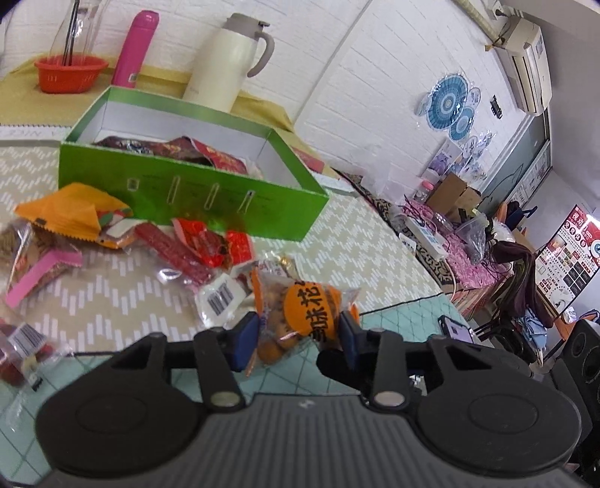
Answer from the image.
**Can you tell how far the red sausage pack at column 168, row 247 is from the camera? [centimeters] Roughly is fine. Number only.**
20

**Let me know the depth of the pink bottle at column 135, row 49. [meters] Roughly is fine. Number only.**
0.39

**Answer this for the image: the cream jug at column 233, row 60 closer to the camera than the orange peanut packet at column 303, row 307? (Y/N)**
N

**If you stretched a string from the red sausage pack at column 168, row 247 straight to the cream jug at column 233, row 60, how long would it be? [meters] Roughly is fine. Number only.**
0.52

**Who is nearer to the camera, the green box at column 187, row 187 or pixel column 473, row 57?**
green box at column 187, row 187

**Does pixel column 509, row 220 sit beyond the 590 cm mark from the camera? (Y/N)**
N

